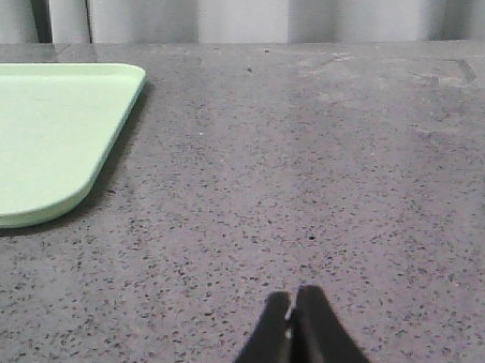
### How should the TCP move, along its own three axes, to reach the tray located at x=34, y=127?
left: 190mm, down: 25mm, forward: 275mm

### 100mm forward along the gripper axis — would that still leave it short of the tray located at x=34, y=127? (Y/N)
Y

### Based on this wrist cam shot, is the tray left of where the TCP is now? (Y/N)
Y

